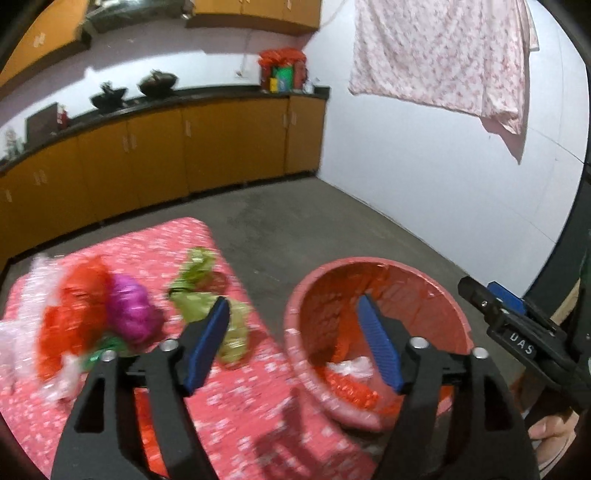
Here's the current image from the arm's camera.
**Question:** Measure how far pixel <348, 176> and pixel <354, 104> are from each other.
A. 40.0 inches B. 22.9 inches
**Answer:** B

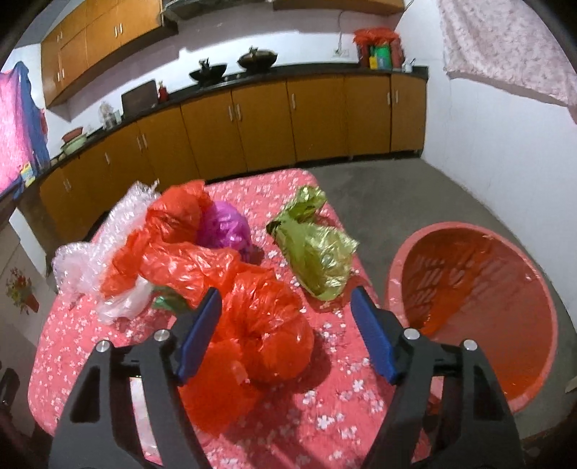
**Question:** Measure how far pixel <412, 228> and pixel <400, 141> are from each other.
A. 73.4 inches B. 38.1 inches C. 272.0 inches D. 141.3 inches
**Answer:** B

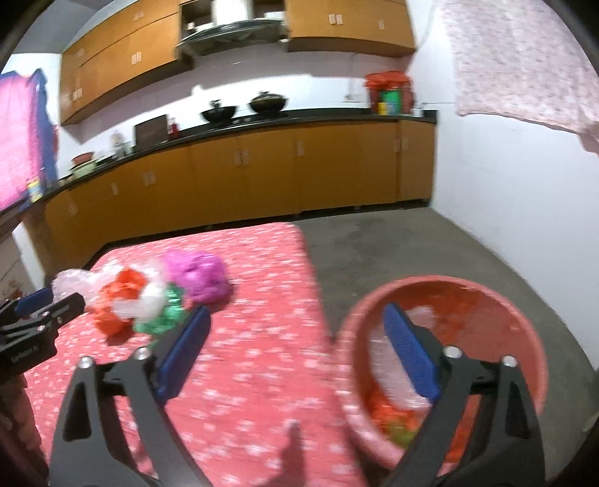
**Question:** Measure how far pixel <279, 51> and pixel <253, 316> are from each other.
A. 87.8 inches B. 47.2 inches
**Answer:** A

